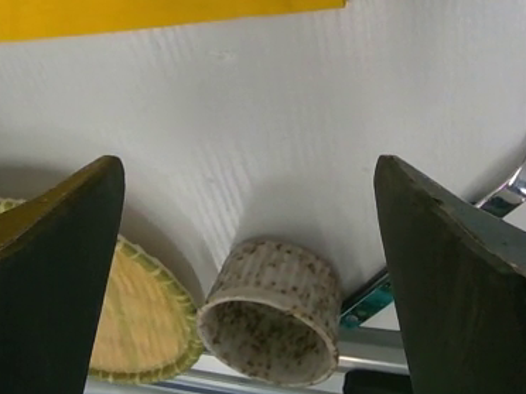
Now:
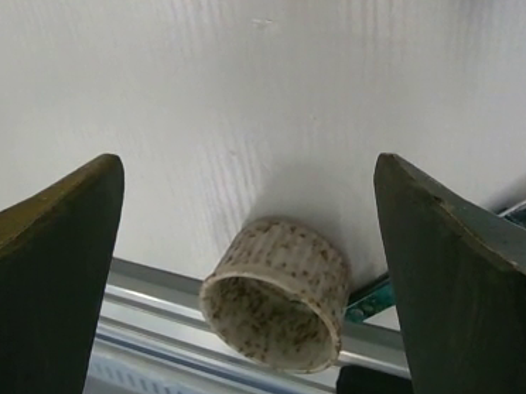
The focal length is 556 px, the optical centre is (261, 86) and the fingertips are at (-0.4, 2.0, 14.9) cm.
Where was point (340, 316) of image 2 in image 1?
[334, 325]
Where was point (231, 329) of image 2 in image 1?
[232, 352]
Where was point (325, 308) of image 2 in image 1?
[318, 320]
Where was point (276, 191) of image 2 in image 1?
[257, 212]
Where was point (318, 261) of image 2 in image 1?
[307, 275]
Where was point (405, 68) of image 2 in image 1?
[361, 82]
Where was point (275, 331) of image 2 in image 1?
[275, 347]
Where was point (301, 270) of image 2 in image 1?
[291, 286]
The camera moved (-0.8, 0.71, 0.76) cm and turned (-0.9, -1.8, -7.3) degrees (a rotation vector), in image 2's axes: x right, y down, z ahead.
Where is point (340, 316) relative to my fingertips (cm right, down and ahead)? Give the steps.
Same point in image 1: (334, 325)
Lens distortion: small
Corrected for the turn = (334, 325) rotated by (0.9, 1.8, 7.3) degrees = (321, 324)
Disparity in x = 321 - 340 = -19 px
Pixels from centre = 321 - 261 = 60 px
Depth = (focal length · move right - pixels from centre · move ahead) / disparity = (556 · (-0.8) - 60 · 0.76) / (-19) = (-444.8 - 45.6) / (-19) = -490.4 / (-19) = 25.8 cm
Right of the camera = (x - centre x) · depth / focal length = (340 - 261) · 25.8 / 556 = 3.7 cm
Down from the camera = (y - centre y) · depth / focal length = (316 - 86) · 25.8 / 556 = 10.7 cm
Offset = (right, down, depth) - fingertips = (3.7, 10.7, 25.8) - (-0.4, 2.0, 14.9) = (4.1, 8.7, 10.9) cm
Between the fingers? no
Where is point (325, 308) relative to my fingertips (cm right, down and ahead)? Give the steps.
Same point in image 1: (318, 320)
Lens distortion: small
Corrected for the turn = (318, 320) rotated by (0.9, 1.8, 7.3) degrees = (306, 317)
Disparity in x = 306 - 325 = -19 px
Pixels from centre = 306 - 261 = 45 px
Depth = (focal length · move right - pixels from centre · move ahead) / disparity = (556 · (-0.8) - 45 · 0.76) / (-19) = (-444.8 - 34.2) / (-19) = -479 / (-19) = 25.2 cm
Right of the camera = (x - centre x) · depth / focal length = (325 - 261) · 25.2 / 556 = 2.9 cm
Down from the camera = (y - centre y) · depth / focal length = (308 - 86) · 25.2 / 556 = 10.1 cm
Offset = (right, down, depth) - fingertips = (2.9, 10.1, 25.2) - (-0.4, 2.0, 14.9) = (3.3, 8.1, 10.3) cm
Between the fingers? no
